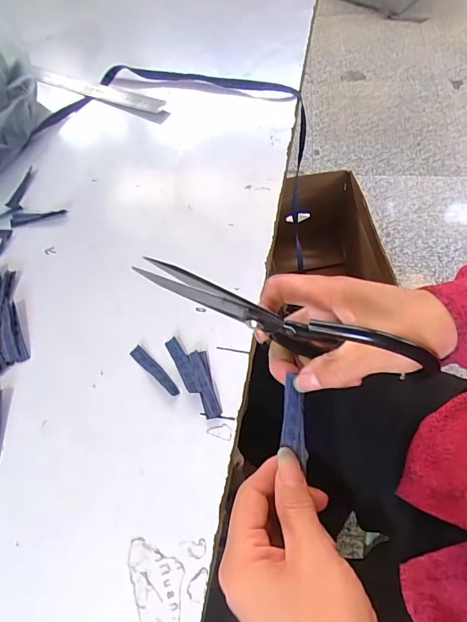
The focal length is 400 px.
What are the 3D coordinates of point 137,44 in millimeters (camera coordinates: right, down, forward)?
(-163, -452, 678)

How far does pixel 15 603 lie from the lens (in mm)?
258

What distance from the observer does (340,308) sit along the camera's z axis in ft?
0.832

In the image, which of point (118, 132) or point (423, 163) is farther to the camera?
point (423, 163)

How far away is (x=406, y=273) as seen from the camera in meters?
1.245

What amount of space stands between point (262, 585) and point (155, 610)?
0.329 feet

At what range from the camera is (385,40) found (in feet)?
5.831

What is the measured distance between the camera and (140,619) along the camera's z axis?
9.79 inches

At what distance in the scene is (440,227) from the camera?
4.372 ft

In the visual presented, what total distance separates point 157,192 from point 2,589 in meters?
0.363

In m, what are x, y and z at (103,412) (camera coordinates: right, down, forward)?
(-0.102, 0.080, 0.315)

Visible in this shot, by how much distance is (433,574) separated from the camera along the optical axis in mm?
386

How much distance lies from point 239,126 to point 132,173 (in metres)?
0.144

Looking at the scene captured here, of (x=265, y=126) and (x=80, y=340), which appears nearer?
(x=80, y=340)

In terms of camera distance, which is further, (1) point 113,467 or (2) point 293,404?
(1) point 113,467

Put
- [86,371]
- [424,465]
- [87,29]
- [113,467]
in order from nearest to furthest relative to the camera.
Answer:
[113,467]
[86,371]
[424,465]
[87,29]

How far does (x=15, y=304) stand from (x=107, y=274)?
0.086 m

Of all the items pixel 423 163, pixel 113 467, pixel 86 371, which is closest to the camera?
pixel 113 467

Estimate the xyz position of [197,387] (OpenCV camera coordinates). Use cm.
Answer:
(-2.8, 6.0, 31.4)

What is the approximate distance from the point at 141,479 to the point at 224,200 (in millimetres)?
284

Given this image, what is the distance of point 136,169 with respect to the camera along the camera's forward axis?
45.7 centimetres

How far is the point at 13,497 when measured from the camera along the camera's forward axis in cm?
28.7

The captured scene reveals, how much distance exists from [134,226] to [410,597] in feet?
1.539
